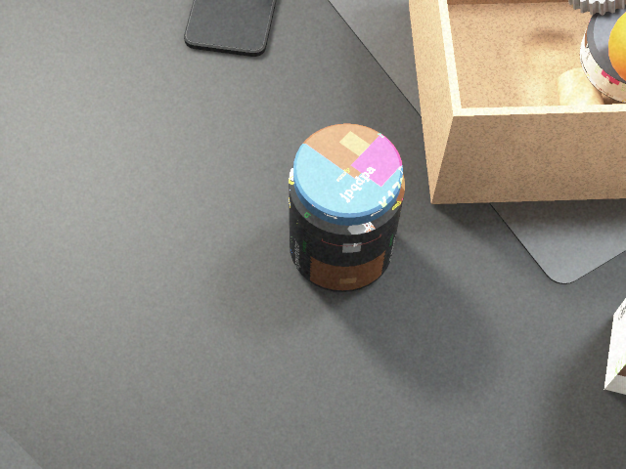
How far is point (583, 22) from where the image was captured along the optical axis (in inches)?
33.12

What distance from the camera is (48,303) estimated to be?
71.9 cm

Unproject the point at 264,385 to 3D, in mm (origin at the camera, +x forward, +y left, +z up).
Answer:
(693, 34, -106)

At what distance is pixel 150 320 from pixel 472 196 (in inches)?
10.23

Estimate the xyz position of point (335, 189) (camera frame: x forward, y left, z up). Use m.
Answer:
(0.632, -0.014, 0.029)

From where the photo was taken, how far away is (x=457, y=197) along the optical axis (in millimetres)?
753

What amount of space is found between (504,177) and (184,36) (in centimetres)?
29.4

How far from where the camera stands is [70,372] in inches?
27.37

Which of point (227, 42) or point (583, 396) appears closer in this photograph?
point (583, 396)

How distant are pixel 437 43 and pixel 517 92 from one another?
12.8cm

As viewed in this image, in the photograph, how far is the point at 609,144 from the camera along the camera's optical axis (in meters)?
0.694

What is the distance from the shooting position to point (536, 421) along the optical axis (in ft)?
2.245

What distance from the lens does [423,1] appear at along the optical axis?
0.771m

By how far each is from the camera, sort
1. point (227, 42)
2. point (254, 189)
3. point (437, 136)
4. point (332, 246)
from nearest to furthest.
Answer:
1. point (332, 246)
2. point (437, 136)
3. point (254, 189)
4. point (227, 42)

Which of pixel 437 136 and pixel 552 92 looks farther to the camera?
pixel 552 92

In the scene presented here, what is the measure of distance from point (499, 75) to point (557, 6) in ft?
0.306

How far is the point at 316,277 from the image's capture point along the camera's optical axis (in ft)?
2.326

